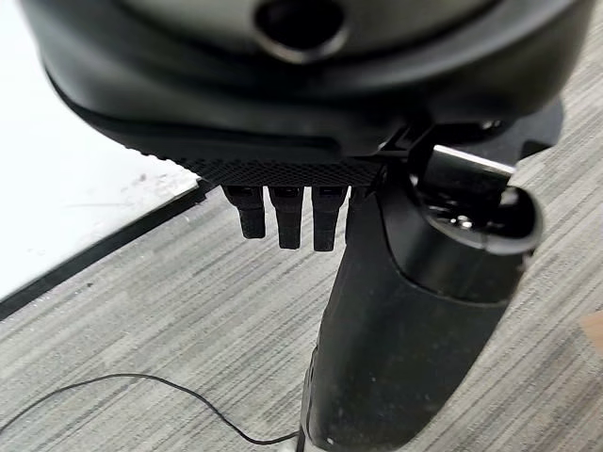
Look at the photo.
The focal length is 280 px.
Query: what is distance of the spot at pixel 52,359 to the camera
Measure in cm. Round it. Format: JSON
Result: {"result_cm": 64}
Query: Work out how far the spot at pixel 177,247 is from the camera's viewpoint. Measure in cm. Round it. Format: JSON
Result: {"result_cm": 70}
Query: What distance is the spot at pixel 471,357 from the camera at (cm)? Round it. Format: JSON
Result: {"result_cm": 7}
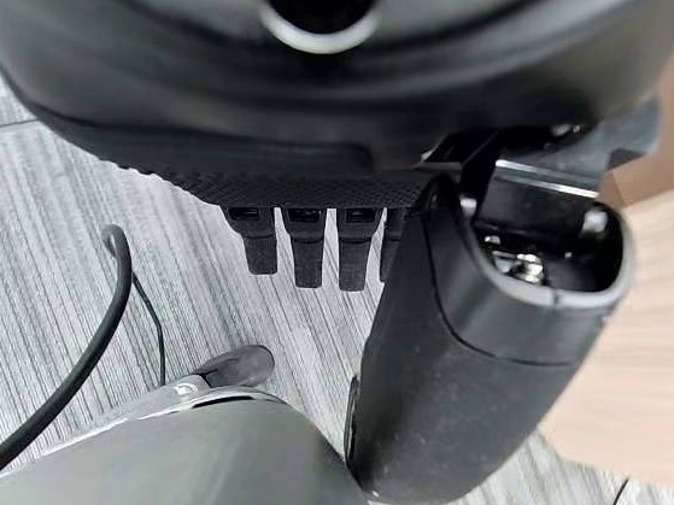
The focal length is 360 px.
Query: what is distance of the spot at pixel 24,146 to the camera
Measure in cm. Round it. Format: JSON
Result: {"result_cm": 56}
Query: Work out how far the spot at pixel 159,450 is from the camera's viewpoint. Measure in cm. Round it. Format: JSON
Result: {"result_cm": 11}
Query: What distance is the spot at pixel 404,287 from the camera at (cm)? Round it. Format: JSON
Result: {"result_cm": 6}
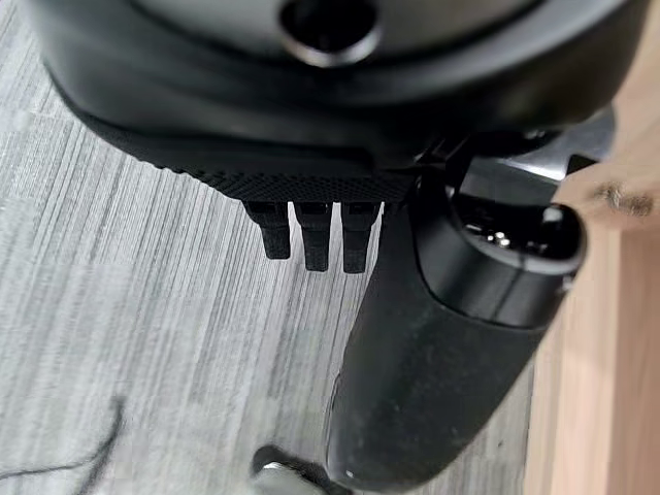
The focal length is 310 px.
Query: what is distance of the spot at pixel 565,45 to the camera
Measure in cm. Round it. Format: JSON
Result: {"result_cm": 4}
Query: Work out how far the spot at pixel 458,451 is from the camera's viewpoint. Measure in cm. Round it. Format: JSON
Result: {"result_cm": 9}
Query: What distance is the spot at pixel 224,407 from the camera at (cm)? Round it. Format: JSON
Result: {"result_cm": 57}
